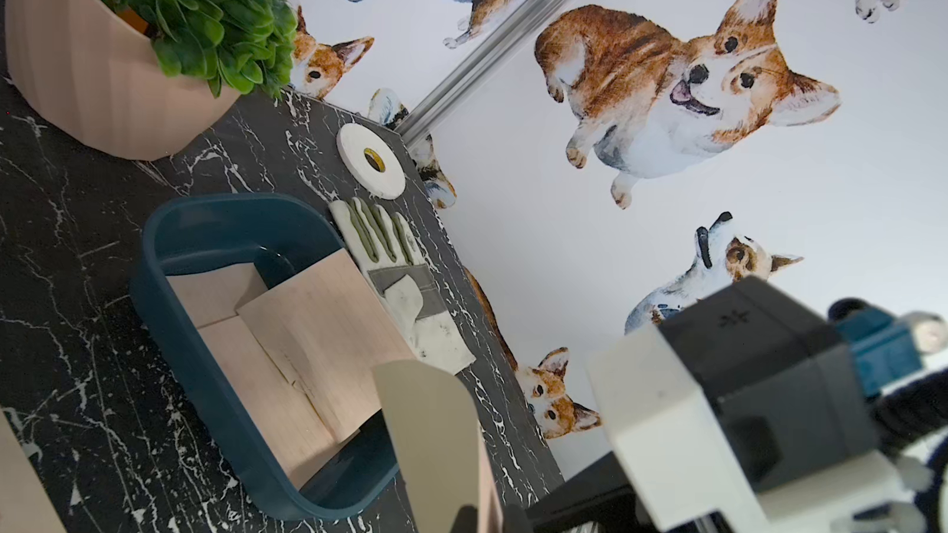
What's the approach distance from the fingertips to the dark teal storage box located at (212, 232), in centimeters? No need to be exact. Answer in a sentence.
The fingertips would come level with the dark teal storage box located at (212, 232) after a forward move of 25 centimeters.
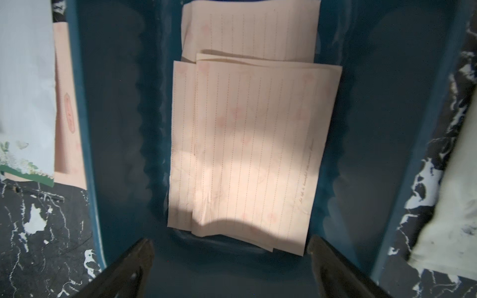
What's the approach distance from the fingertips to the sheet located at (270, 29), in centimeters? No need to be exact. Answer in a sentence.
The fingertips would come level with the sheet located at (270, 29) after a forward move of 8 centimeters.
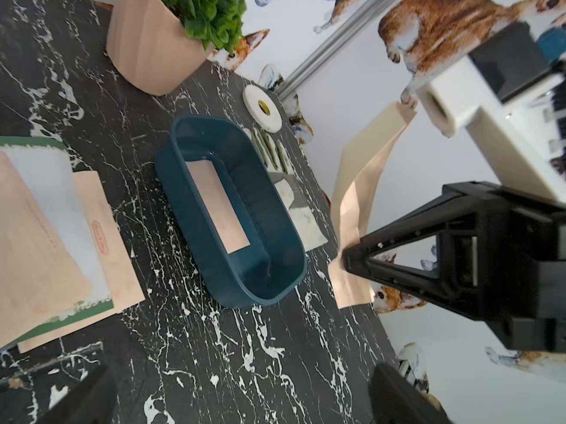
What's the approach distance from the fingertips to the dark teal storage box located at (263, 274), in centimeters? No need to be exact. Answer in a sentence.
The fingertips would come level with the dark teal storage box located at (263, 274) after a forward move of 28 centimeters.
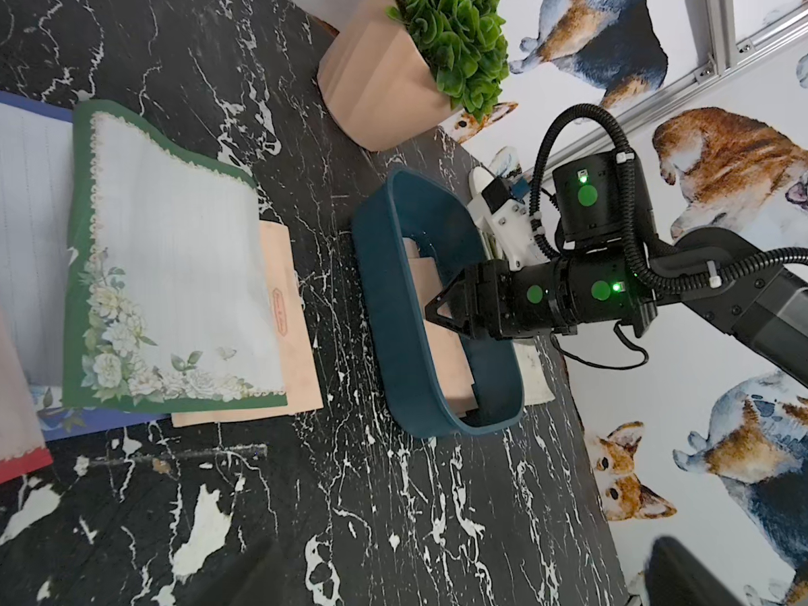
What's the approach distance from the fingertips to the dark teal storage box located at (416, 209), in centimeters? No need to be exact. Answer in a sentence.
The fingertips would come level with the dark teal storage box located at (416, 209) after a forward move of 42 centimeters.
